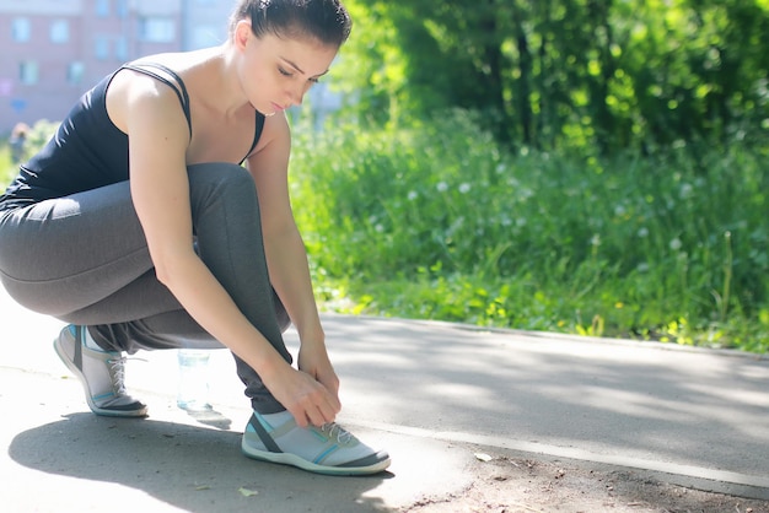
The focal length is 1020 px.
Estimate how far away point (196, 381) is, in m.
2.877
